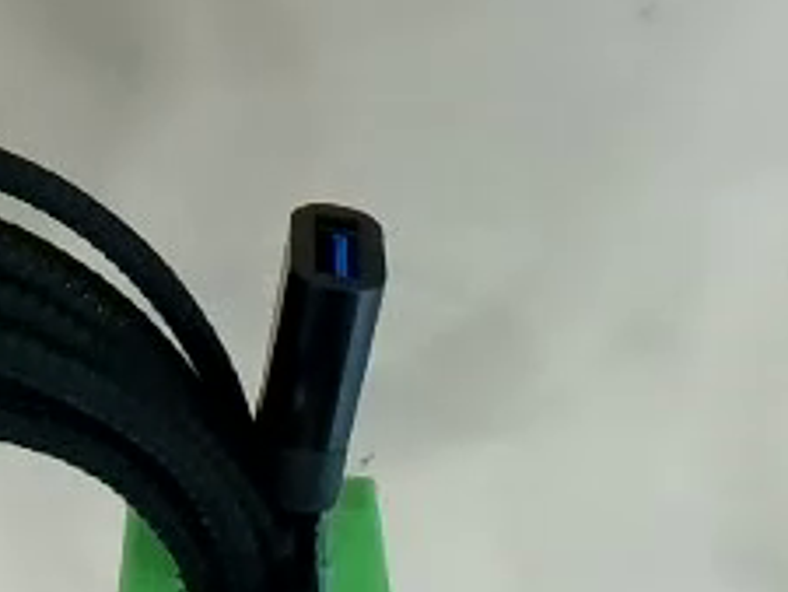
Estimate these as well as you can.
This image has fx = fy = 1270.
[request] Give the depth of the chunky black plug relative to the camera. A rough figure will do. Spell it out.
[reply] one hundred twenty-five millimetres
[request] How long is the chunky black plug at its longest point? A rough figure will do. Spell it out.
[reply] thirty-four millimetres
